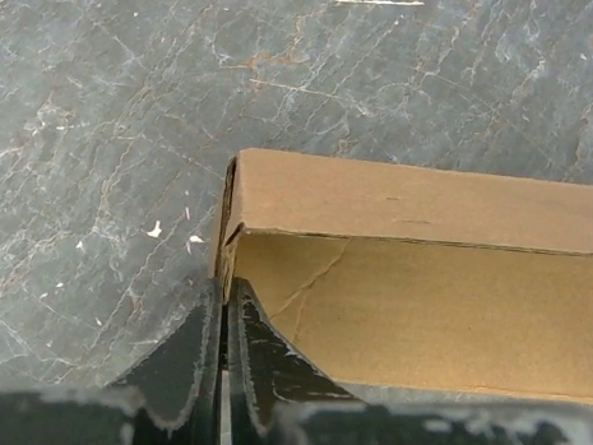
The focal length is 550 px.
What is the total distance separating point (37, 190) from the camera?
0.324 meters

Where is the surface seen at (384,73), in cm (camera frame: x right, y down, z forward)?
(5.9, -10.3, 39.0)

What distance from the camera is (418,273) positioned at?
0.628ft

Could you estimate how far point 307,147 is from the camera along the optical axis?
1.196 ft

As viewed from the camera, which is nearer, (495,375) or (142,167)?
(495,375)

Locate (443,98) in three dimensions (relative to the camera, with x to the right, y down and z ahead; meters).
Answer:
(0.099, -0.085, 0.393)

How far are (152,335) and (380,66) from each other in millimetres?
237

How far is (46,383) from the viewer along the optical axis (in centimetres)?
29.6

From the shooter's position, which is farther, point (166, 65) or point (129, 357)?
point (166, 65)

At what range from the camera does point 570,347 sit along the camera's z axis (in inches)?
8.19

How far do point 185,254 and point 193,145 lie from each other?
71mm

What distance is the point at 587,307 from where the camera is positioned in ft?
0.681

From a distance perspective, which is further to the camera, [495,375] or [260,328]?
[495,375]

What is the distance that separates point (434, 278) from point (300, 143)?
0.623 ft

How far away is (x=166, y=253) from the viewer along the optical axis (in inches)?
12.93

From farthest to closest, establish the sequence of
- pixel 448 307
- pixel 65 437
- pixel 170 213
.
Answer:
1. pixel 170 213
2. pixel 448 307
3. pixel 65 437

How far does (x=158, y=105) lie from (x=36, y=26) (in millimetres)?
102

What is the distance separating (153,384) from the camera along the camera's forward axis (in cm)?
8.0

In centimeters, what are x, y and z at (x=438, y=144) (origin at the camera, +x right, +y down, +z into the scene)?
(9.3, -5.2, 38.2)

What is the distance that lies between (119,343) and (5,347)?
0.211ft

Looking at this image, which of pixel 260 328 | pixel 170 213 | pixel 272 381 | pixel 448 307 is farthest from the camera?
pixel 170 213

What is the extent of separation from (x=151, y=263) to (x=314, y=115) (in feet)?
0.477

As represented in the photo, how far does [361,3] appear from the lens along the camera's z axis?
0.403 meters
